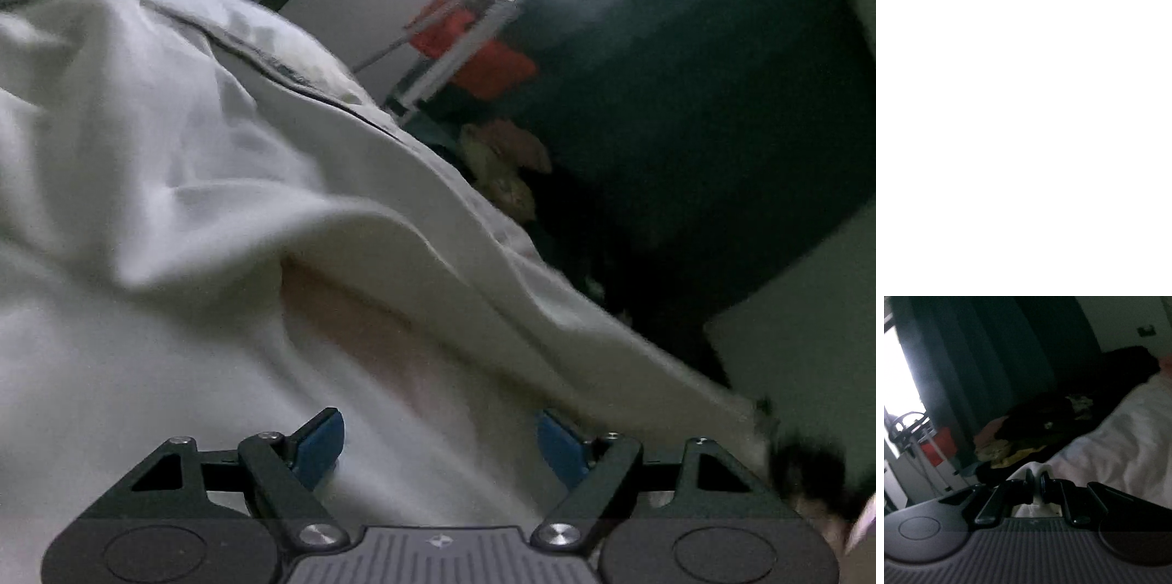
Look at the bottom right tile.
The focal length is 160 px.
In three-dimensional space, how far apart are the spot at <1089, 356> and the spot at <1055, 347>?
33.8 centimeters
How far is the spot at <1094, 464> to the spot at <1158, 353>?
118.9 centimeters
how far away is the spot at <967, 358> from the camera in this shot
112.2 centimeters
